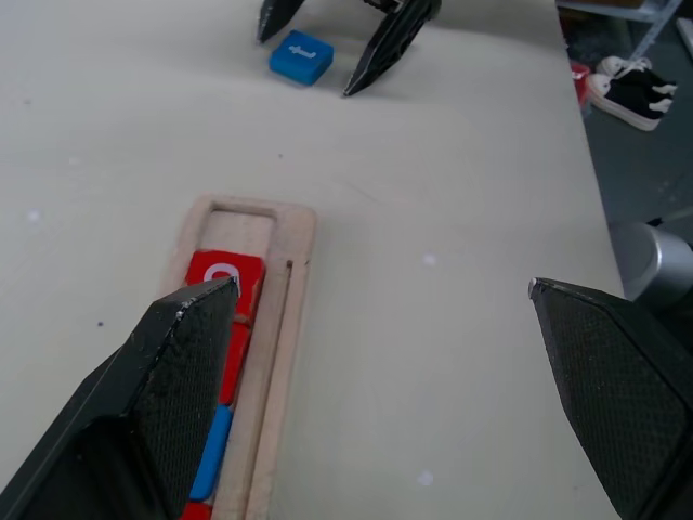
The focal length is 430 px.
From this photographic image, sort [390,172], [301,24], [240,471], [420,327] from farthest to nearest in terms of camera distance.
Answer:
[301,24] → [390,172] → [420,327] → [240,471]

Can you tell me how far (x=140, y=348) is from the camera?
0.212 ft

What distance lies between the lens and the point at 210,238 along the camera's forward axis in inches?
7.81

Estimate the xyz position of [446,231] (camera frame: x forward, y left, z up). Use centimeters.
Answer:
(21.2, -5.0, 1.5)

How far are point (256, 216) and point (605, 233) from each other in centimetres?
18.1

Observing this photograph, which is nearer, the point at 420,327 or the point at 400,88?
the point at 420,327

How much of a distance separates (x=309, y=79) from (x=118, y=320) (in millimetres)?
170

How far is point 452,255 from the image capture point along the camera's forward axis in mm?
205

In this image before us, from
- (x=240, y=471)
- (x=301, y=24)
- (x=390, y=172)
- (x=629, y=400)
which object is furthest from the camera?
(x=301, y=24)

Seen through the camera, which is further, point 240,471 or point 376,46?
point 376,46

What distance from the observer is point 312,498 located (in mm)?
151

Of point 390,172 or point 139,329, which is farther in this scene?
point 390,172

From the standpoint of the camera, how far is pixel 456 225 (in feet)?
0.70

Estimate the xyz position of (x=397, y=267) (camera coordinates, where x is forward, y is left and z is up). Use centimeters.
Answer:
(20.1, -2.4, -0.2)

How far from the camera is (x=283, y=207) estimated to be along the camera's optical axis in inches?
8.20

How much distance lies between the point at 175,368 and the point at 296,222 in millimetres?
142

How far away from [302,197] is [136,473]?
0.553 ft

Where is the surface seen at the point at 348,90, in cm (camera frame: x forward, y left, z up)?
(25.5, -0.1, 10.3)

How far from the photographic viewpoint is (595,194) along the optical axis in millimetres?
237

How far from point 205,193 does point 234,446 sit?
0.12m

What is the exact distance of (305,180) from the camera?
22.2 centimetres

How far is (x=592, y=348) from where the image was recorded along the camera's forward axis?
0.08 meters

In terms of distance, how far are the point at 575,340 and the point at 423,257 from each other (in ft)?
0.41
